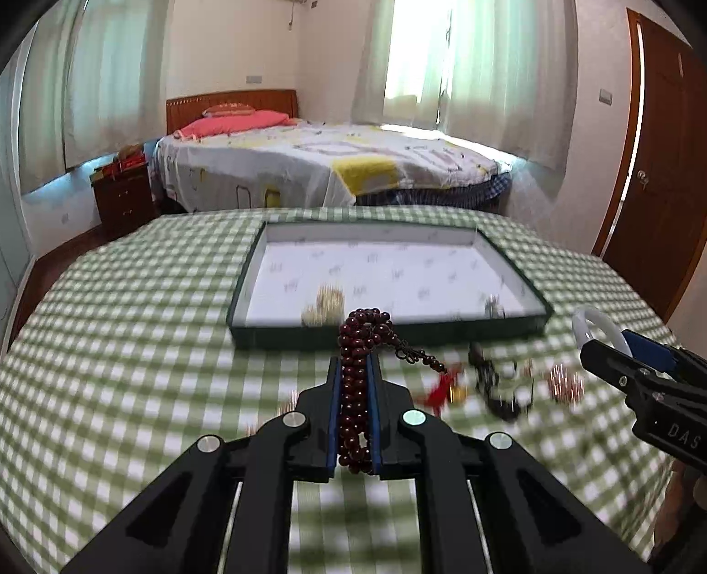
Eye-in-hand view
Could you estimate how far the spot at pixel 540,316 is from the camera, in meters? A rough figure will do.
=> Approximately 0.25 m.
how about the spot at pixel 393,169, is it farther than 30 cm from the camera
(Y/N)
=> Y.
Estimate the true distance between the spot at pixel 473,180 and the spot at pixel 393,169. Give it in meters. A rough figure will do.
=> Approximately 0.64 m.
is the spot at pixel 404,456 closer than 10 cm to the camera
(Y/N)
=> Y.
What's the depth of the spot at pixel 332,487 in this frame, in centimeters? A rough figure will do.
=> Approximately 14 cm.
